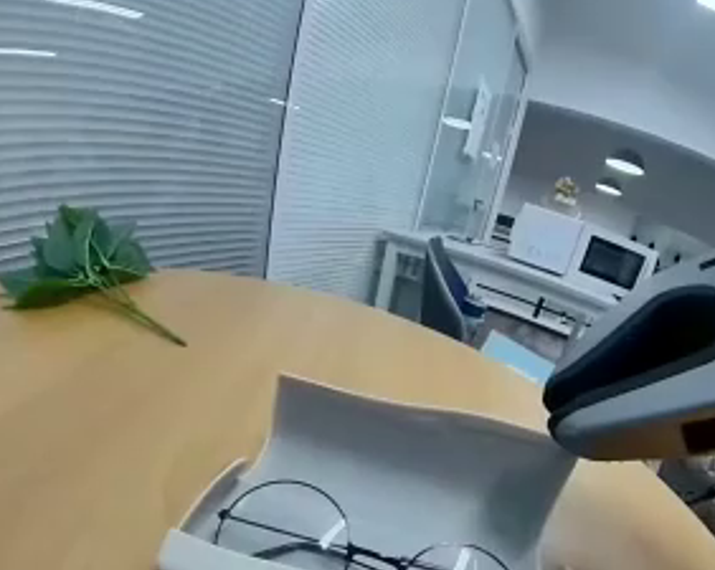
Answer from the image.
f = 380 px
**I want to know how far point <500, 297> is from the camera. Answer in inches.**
154.2 inches

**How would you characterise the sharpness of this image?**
The image is somewhat soft and lacks fine detail.

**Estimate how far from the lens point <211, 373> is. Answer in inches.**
11.0 inches

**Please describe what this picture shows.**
The picture shows a tilted view of a wooden table holding an open case with a pair of glasses and a sprig of green leaves, with a gripper at the right and a counter with a microwave in the background.

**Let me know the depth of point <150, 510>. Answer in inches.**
5.5 inches

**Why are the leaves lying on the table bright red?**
They are green, not red.

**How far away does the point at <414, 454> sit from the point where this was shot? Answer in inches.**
7.0 inches

